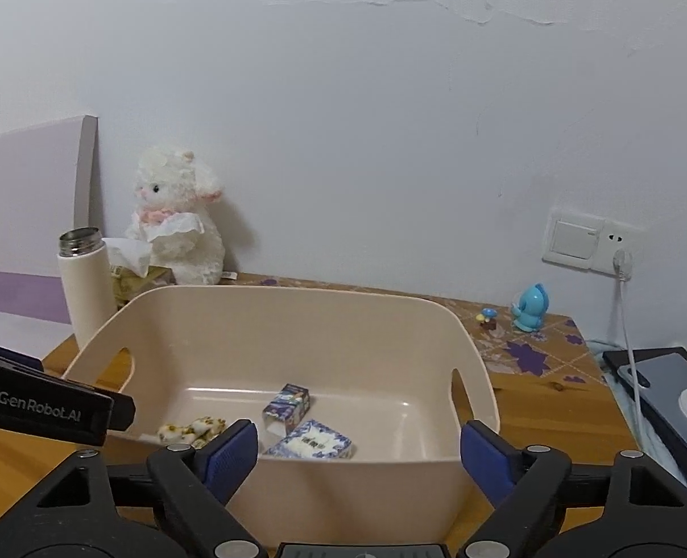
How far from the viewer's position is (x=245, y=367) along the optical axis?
42.0cm

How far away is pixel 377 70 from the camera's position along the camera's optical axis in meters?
0.565

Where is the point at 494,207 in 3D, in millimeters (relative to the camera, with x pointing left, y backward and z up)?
(-228, -614, 112)

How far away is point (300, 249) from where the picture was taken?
0.696 metres

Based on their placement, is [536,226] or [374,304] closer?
[374,304]

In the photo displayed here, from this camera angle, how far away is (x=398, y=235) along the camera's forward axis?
659 millimetres

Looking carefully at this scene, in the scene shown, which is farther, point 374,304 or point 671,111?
point 671,111

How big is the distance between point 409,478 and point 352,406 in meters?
0.205

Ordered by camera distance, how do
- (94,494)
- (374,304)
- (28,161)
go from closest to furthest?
(94,494) < (374,304) < (28,161)

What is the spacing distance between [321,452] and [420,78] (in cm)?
50.8

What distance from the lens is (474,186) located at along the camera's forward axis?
1.996ft

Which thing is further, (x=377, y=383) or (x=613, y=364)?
(x=613, y=364)

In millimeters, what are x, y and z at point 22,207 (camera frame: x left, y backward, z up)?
(636, -658, 162)

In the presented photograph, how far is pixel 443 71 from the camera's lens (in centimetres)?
54.9

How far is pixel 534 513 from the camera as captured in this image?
6.1cm

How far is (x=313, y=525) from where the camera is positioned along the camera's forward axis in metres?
0.235

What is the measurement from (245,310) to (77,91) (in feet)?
2.029

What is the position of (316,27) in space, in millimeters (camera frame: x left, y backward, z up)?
(44, -550, 375)

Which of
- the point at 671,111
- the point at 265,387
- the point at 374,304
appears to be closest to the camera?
the point at 374,304

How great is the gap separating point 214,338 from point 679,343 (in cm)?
81.3

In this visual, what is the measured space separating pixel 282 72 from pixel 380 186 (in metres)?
0.233

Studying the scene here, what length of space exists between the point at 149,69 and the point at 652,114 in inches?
32.01

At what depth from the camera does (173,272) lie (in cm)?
58.2
